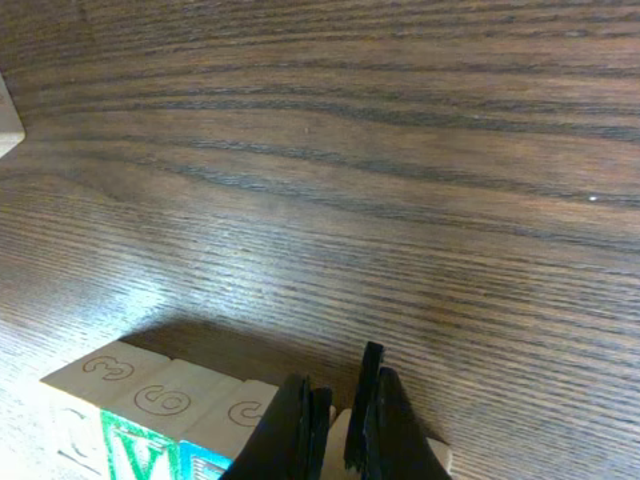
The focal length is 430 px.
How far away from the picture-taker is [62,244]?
0.16m

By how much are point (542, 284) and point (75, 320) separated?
0.16 meters

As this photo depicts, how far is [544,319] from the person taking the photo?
0.09 metres

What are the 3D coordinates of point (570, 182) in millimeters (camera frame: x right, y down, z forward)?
(48, -11, 84)

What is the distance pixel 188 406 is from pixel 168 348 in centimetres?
3.0

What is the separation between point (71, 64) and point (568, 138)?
0.14 meters

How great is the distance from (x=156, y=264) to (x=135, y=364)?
0.04 m

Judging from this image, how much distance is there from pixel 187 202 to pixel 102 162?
0.04 metres

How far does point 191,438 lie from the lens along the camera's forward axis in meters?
0.11

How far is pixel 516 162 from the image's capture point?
3.43 inches

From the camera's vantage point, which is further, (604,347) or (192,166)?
(192,166)

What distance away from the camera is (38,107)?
5.77 inches

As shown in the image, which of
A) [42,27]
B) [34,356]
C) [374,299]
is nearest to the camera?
[374,299]

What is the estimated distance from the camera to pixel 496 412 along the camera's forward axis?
0.334 feet

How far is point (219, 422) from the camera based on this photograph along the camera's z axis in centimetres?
11.6

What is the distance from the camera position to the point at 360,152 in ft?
0.33

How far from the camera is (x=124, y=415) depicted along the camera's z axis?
4.66 inches

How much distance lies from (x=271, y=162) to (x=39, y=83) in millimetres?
94

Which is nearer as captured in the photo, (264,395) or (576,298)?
(576,298)

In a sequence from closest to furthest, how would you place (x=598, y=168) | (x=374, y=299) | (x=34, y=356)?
1. (x=598, y=168)
2. (x=374, y=299)
3. (x=34, y=356)

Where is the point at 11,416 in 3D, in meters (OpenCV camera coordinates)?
(-0.155, 0.089, 0.213)

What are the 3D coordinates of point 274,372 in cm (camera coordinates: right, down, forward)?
(-1.4, 3.9, 12.9)

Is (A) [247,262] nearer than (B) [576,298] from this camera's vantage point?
No
